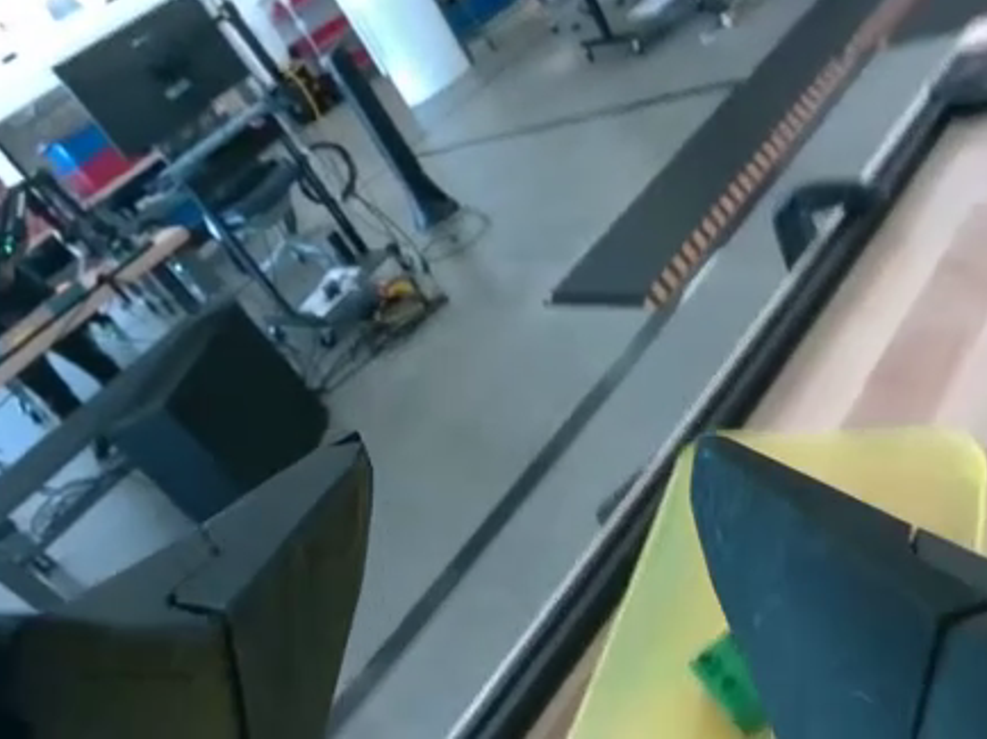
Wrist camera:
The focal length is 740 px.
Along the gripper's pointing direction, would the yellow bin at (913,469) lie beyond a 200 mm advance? No
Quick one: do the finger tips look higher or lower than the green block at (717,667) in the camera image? Higher
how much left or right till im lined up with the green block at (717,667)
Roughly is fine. 96 mm to the right
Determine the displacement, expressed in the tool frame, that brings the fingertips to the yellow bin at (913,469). 174 mm to the right / 100 mm down / 170 mm forward
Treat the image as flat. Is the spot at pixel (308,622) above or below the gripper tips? Below
